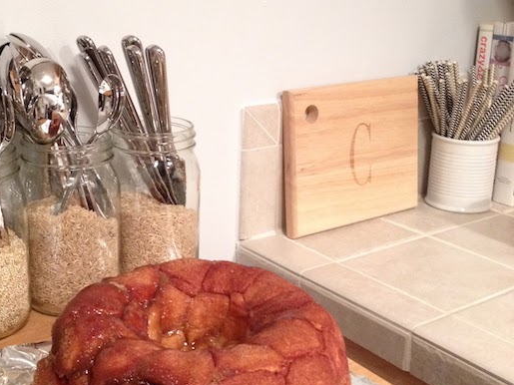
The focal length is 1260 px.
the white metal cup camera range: 1.64 m
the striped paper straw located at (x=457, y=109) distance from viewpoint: 1.60 m
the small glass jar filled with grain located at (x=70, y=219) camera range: 1.25 m
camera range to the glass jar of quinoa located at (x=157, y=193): 1.31 m
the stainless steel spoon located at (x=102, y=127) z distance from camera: 1.25 m
